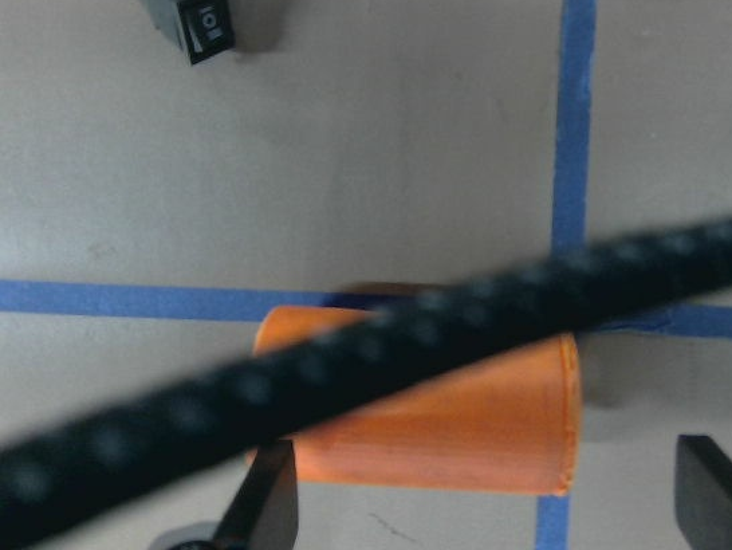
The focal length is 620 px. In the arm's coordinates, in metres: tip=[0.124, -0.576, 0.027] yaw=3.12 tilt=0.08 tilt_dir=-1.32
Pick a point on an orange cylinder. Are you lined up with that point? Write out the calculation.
Orange cylinder: pixel (443, 423)
Spot straight below the gripper: (481, 453)
Offset right in the image ≈ -0.009 m
Offset up in the image ≈ 0.010 m
Image right, in the arm's axes = (cos(yaw), sin(yaw)) = (cos(3.12), sin(3.12)) = (-1.000, 0.022)
Image up, in the arm's axes = (-sin(yaw), cos(yaw)) = (-0.022, -1.000)
Move = offset right * image right + offset up * image up = -0.009 * (-1.000, 0.022) + 0.010 * (-0.022, -1.000) = (0.009, -0.010) m
Target = tip + move = (0.124, -0.576) + (0.009, -0.010) = (0.133, -0.586) m
Length of the move = sqrt(0.009^2 + (-0.010)^2) = 0.013 m
Lined up (within 0.02 m)? 0.013 < 0.02, so yes
